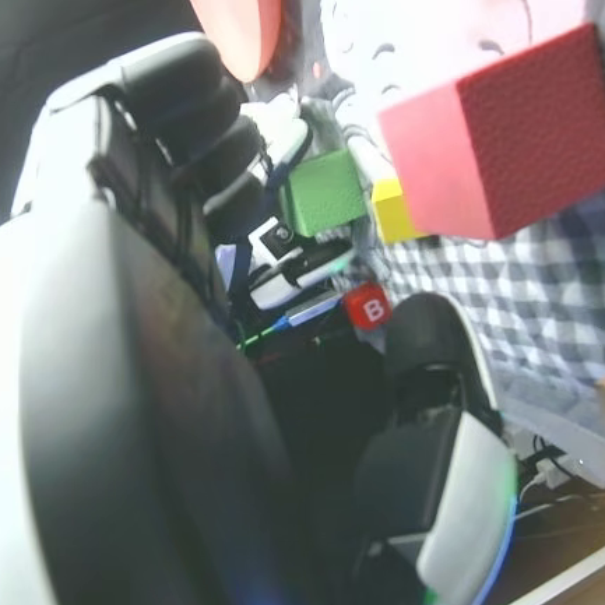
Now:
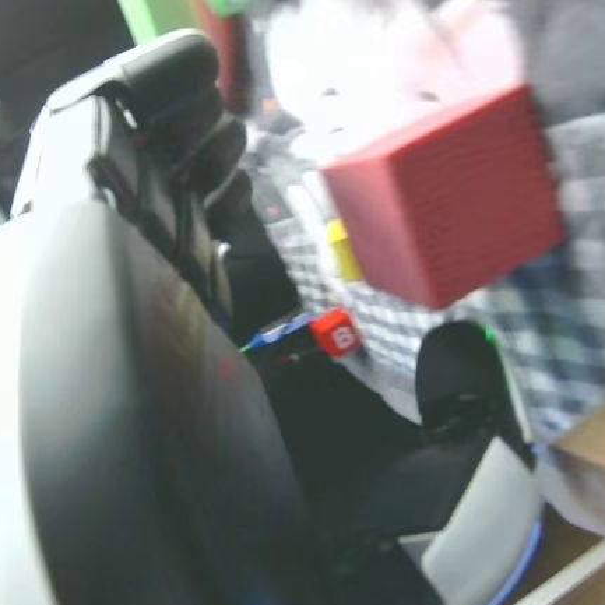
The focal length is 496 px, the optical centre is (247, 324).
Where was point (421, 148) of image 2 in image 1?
[489, 81]
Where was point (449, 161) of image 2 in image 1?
[514, 95]
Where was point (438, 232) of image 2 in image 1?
[500, 163]
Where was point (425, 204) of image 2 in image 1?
[490, 135]
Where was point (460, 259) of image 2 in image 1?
[519, 190]
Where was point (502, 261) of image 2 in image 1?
[559, 196]
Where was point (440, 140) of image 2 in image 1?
[508, 74]
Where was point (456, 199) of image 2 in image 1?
[519, 132]
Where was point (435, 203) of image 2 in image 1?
[499, 134]
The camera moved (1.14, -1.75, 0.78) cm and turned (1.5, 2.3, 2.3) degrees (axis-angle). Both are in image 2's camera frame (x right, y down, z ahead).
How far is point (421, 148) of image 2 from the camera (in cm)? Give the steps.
Match in image 1: (489, 81)
Lens distortion: too large to triangulate
Estimated depth ≈ 10.5 cm
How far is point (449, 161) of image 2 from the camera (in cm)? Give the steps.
Match in image 1: (514, 95)
Lens distortion: too large to triangulate
Estimated depth ≈ 10.7 cm
